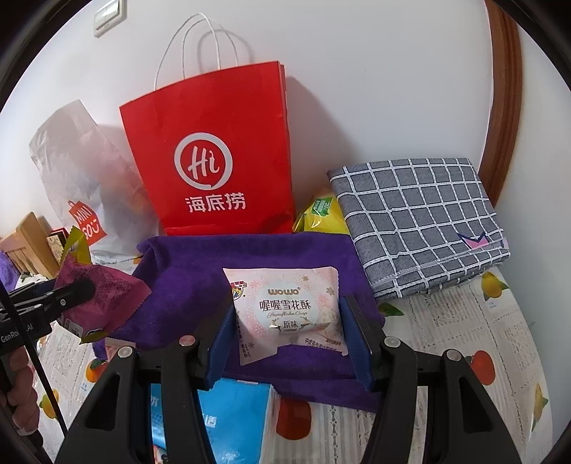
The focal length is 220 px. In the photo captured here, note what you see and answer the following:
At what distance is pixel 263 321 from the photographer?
94 millimetres

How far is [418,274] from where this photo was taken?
0.815 feet

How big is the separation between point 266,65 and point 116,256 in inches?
16.70

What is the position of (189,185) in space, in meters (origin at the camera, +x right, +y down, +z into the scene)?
(-0.144, -0.083, 0.282)

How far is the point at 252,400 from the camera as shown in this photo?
5.42 inches

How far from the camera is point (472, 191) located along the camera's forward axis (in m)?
0.323

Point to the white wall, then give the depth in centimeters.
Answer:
[375,89], 28.8 centimeters

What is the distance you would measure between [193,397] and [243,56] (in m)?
0.400

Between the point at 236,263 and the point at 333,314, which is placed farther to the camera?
the point at 236,263

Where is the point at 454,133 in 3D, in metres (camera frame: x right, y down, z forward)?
(0.341, -0.228, 0.320)

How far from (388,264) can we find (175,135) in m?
0.319

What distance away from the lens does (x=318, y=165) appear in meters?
0.384

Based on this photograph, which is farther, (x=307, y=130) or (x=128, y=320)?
(x=307, y=130)

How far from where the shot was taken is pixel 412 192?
1.079 ft

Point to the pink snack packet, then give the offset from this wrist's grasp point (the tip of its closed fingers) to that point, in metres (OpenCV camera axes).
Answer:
(289, 314), offset (-0.002, -0.004, -0.033)

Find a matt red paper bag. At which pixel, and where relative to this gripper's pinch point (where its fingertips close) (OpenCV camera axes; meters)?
(214,150), offset (-0.097, -0.153, 0.118)

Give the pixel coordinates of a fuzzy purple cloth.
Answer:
[250, 264]

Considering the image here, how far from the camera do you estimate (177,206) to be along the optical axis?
30.6 centimetres

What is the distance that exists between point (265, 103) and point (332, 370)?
29.6cm

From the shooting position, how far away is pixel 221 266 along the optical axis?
0.323 meters

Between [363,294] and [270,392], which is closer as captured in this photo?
[270,392]
